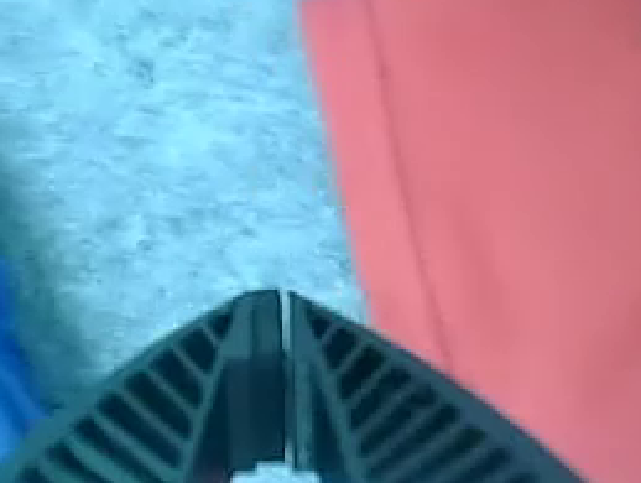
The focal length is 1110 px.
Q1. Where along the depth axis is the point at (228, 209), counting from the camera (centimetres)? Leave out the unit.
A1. 27.4

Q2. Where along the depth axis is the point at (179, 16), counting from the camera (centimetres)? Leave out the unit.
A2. 27.0

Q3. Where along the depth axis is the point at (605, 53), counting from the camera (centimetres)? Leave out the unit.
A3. 25.7

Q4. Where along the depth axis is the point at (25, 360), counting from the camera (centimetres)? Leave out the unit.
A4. 27.9

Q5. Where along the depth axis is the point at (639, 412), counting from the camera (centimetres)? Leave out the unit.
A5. 26.6

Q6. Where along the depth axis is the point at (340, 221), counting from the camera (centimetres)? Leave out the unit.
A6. 27.1

